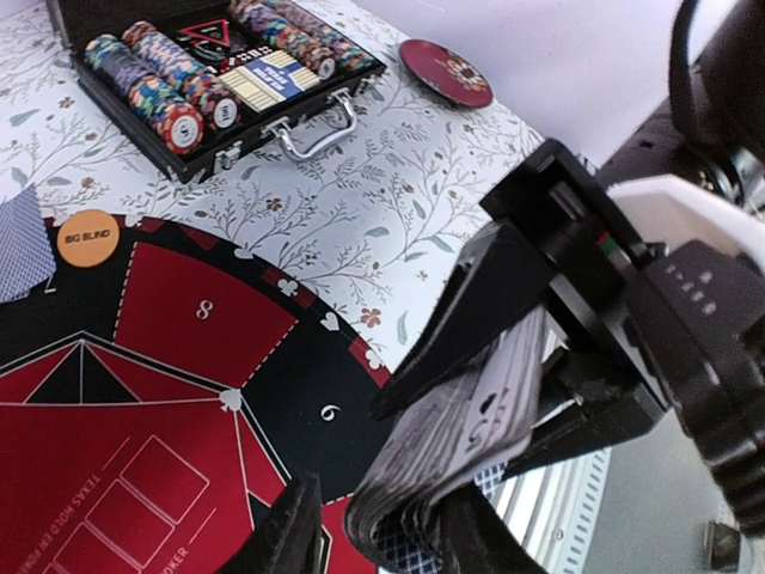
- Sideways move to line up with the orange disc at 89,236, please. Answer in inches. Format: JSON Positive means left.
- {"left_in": 8.2}
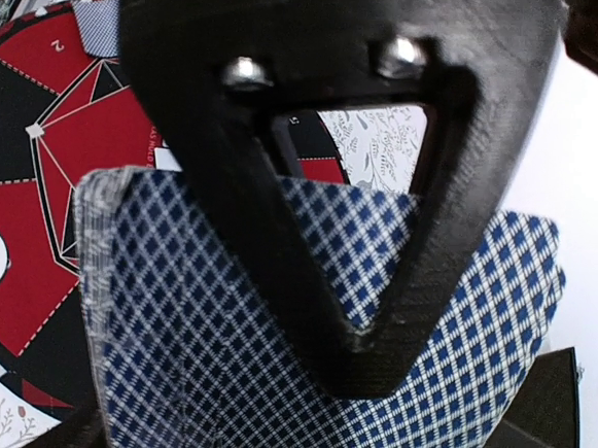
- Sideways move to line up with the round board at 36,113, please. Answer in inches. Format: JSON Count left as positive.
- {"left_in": 8.0}
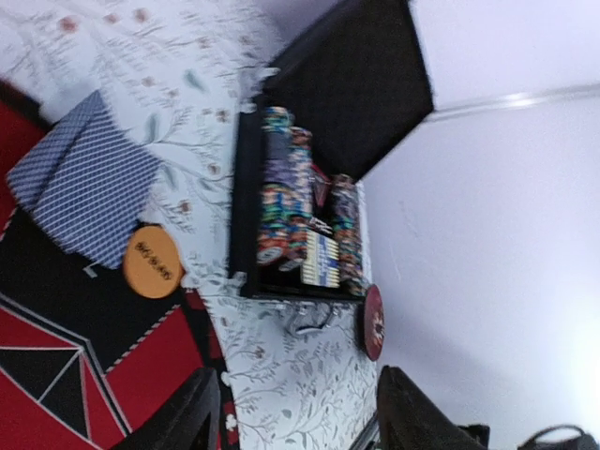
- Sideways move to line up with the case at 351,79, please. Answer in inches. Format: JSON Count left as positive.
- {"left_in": -2.6}
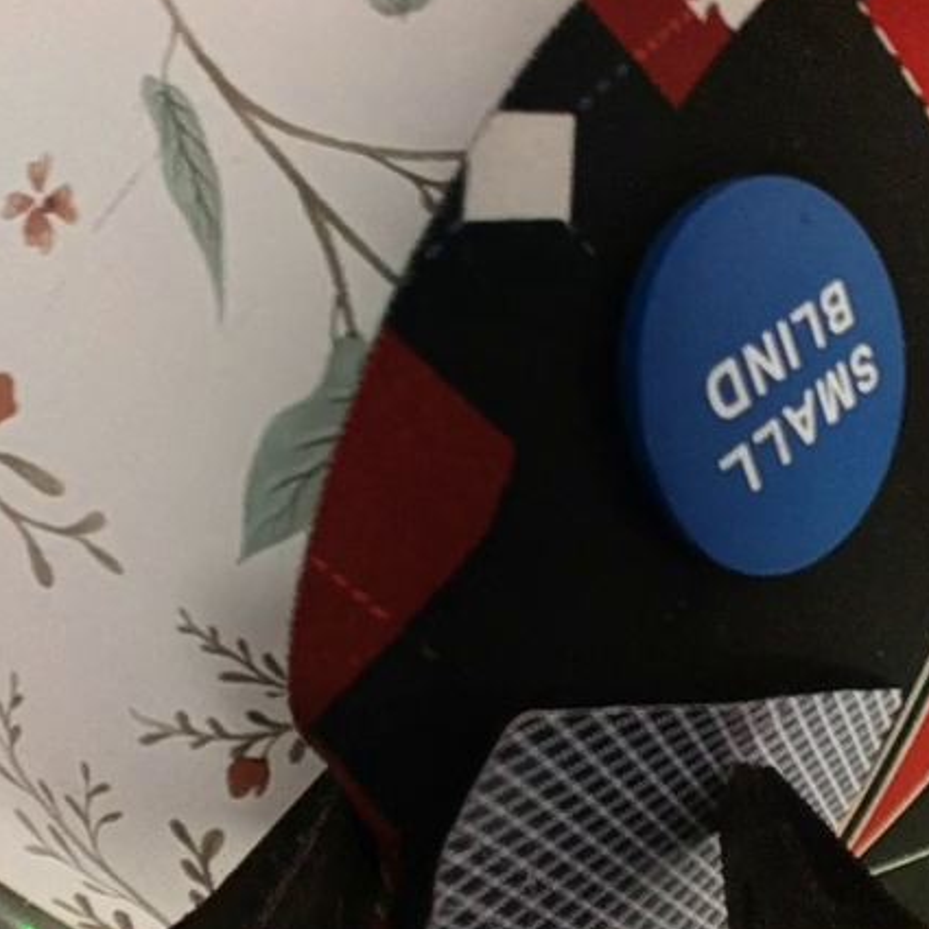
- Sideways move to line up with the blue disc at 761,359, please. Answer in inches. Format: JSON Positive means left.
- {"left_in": -1.0}
